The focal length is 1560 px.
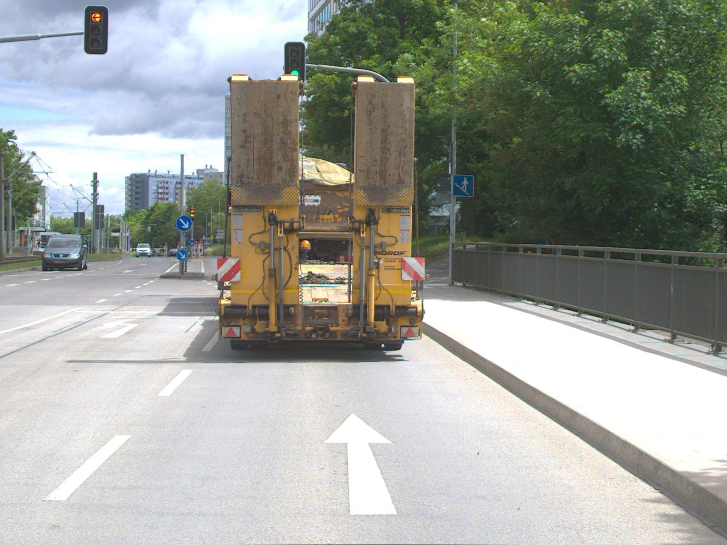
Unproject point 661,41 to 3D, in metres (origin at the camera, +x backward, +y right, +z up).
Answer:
(-33.41, 6.40, 4.93)

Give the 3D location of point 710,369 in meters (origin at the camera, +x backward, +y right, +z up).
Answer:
(-16.78, 3.74, -1.04)

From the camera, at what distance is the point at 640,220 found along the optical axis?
1442 inches

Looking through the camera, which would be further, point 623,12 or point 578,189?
point 578,189

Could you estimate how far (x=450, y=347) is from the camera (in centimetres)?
2185

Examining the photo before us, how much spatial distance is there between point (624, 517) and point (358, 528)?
4.93 feet

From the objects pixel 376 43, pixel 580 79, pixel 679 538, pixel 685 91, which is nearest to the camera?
pixel 679 538

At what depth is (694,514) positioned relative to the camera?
8.65m

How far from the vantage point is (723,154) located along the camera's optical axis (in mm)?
38622

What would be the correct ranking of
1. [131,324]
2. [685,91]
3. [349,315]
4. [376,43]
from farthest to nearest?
[376,43] > [685,91] > [131,324] > [349,315]

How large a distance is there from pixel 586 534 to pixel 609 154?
96.8 ft

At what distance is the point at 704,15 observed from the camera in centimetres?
3447

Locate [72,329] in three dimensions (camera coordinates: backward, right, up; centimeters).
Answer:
(-2565, -480, -92)

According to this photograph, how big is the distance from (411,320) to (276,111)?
3009 mm

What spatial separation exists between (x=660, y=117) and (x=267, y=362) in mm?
17009

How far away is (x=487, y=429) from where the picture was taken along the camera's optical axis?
12648 millimetres

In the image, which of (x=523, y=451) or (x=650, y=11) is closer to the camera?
(x=523, y=451)

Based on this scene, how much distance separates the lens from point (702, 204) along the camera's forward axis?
35.4 metres

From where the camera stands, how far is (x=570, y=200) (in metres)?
36.8

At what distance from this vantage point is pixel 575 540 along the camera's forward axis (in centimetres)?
805

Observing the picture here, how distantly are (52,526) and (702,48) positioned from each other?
33.8 m

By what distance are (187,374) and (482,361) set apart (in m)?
3.87

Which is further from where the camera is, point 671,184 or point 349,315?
point 671,184
